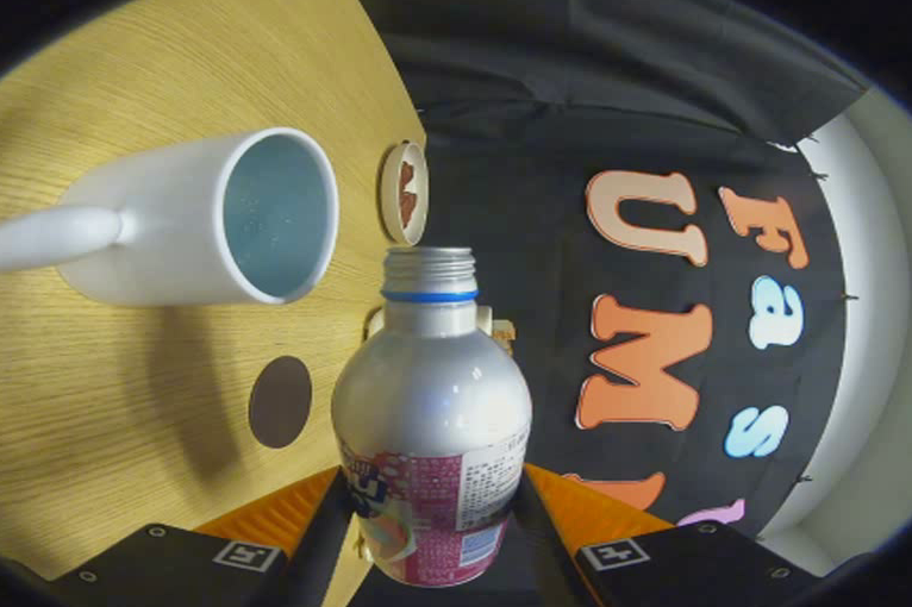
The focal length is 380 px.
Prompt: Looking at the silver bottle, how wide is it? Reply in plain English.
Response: 64 millimetres

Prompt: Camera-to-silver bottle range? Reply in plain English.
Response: About 104 millimetres.

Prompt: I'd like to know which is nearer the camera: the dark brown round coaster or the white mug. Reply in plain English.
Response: the white mug

